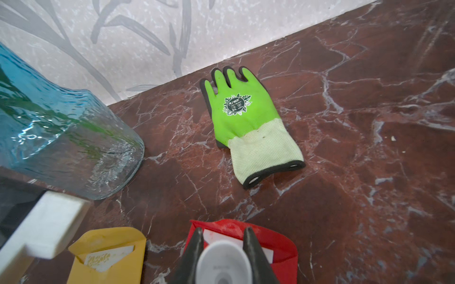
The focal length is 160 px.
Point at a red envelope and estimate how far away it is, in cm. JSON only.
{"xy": [229, 227], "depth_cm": 14.3}
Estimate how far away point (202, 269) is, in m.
0.064
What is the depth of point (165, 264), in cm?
17.3
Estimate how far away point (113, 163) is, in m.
0.235
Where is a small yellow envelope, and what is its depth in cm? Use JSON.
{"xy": [95, 241], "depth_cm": 19.0}
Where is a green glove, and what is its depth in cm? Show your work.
Position in the image: (250, 130)
Endpoints: (216, 142), (275, 108)
Size in pixels = sqrt((275 - 216)**2 + (142 - 108)**2) = 68 px
True size ~ 9.3 cm
Distance = focal length * true size / size in pixels = 160 * 9.3 / 68 = 21.9 cm
